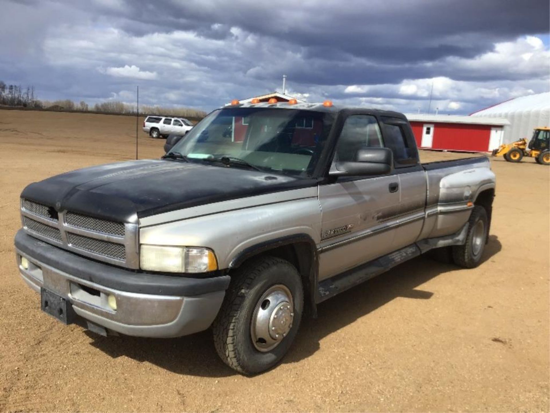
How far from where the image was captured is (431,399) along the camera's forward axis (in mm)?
3303

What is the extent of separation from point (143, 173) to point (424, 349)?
106 inches

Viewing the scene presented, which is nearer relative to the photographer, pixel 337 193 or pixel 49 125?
pixel 337 193

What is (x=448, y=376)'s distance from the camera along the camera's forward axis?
363cm

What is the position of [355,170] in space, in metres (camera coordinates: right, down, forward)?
(0.64, -0.29, 3.84)

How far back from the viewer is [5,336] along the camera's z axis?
12.3 feet

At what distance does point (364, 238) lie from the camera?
4.37m

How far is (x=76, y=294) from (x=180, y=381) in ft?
3.04

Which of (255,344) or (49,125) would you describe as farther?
(49,125)

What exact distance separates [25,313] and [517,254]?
6.68 metres

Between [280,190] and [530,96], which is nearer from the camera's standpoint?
[280,190]

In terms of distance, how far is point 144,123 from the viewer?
4228 centimetres

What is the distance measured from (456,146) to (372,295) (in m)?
40.0

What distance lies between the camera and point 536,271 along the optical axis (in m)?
6.48

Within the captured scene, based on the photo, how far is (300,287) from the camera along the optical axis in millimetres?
3654

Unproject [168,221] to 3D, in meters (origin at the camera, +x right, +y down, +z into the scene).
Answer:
(-0.63, 0.09, 2.88)

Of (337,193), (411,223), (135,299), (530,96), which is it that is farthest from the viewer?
(530,96)

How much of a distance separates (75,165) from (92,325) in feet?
45.2

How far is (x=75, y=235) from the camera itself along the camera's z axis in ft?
10.3

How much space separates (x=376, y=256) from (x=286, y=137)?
5.05ft

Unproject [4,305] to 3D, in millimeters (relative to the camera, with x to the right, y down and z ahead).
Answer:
(-2418, 879, 4320)

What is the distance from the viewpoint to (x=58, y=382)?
127 inches

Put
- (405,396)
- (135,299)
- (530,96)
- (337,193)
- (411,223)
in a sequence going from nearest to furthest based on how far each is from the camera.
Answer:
1. (135,299)
2. (405,396)
3. (337,193)
4. (411,223)
5. (530,96)
